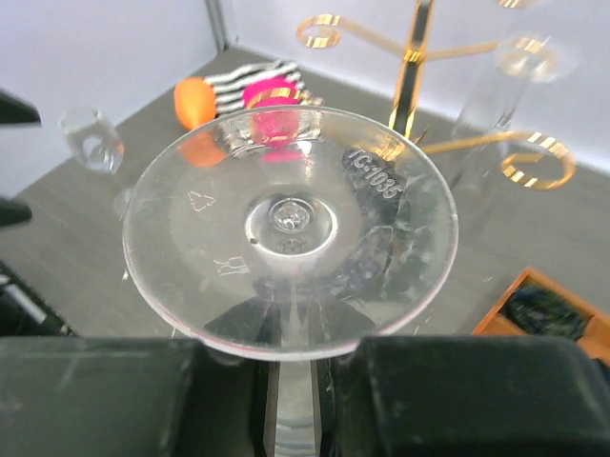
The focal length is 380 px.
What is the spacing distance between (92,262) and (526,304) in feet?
2.022

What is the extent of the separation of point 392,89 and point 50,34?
0.658 meters

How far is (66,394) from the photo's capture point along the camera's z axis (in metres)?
0.031

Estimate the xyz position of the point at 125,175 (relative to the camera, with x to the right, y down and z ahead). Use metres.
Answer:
(-0.327, -0.107, 0.698)

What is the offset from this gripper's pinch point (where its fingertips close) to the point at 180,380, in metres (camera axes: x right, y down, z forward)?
(-0.010, -0.003, -0.113)

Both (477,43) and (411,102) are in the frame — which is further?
(477,43)

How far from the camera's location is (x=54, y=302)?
1.802ft

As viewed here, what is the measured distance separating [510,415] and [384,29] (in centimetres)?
81.1

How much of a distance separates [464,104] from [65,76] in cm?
77.4

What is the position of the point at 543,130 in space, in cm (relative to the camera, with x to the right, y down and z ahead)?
(44.0, -18.4, 66.8)

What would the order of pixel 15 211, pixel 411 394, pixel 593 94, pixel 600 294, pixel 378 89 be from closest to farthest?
1. pixel 411 394
2. pixel 15 211
3. pixel 600 294
4. pixel 593 94
5. pixel 378 89

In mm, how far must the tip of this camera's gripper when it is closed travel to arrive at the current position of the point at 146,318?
444

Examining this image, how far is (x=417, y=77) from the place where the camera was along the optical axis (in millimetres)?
348

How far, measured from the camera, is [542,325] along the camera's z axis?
0.425 m

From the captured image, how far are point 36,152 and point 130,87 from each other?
0.242 metres

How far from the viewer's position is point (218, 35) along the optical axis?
3.167 feet

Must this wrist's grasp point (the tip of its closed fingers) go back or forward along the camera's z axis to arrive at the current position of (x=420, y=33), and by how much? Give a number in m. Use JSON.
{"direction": "forward", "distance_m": 0.247}

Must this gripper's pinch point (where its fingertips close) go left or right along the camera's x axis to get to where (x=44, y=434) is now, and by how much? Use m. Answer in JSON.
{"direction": "left", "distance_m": 0.018}

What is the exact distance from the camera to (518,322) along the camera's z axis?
0.441 meters

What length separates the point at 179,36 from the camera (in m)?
0.882

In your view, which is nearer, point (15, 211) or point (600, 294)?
point (15, 211)

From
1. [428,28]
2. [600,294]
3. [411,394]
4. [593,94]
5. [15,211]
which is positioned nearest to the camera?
[411,394]

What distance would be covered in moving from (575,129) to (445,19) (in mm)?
292

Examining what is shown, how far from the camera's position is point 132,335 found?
1.679ft

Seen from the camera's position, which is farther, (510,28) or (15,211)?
(510,28)

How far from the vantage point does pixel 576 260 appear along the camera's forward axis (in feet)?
1.767

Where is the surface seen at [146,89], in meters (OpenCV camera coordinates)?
(-0.361, -0.336, 0.873)
